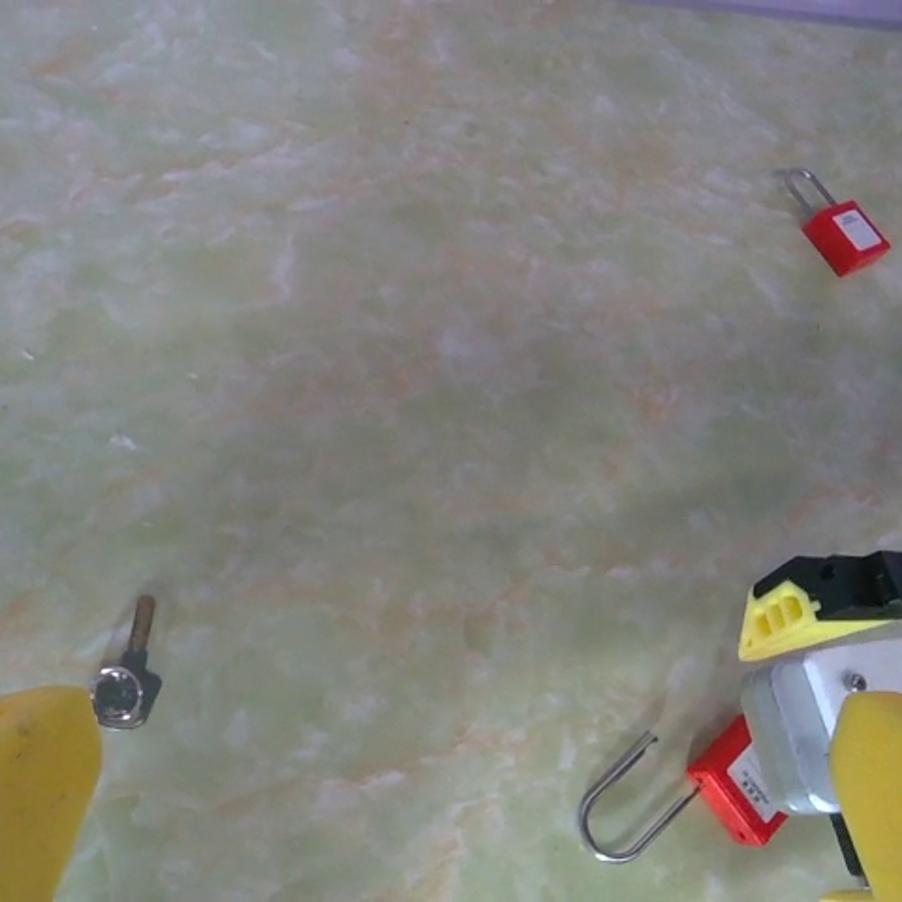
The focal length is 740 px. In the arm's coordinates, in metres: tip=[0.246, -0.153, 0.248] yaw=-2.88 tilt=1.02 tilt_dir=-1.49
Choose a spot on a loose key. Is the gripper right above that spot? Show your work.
Loose key: at (130, 681)
Spot straight below the gripper: (302, 783)
Offset right in the picture: about -0.071 m
Offset up in the picture: about 0.035 m
Picture right, in the arm's axes = (cos(yaw), sin(yaw)) = (cos(-2.88), sin(-2.88)) = (-0.966, -0.259)
Picture up, in the arm's axes = (-sin(yaw), cos(yaw)) = (0.259, -0.966)
Move = offset right * picture right + offset up * picture up = -0.071 * (-0.966, -0.259) + 0.035 * (0.259, -0.966) = (0.078, -0.015) m
Goal = tip + move = (0.246, -0.153) + (0.078, -0.015) = (0.324, -0.168) m
Length of the move = sqrt(0.078^2 + (-0.015)^2) = 0.079 m
Lined up (within 0.02 m)? 0.079 >= 0.02, so no
